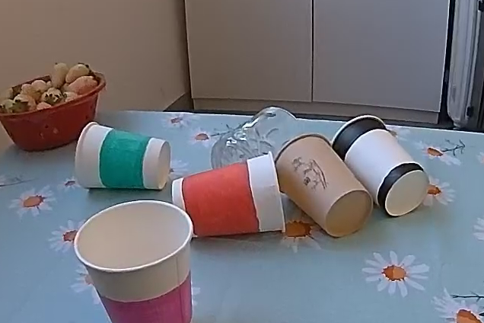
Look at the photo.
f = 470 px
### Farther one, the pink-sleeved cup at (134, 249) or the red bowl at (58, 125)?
The red bowl.

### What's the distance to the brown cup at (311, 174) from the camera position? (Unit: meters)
Roughly 0.415 meters.

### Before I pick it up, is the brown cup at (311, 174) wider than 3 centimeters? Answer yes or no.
Yes.

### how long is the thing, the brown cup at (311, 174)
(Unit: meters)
Roughly 0.105 meters.

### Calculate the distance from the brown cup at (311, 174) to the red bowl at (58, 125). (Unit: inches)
Roughly 14.8 inches.

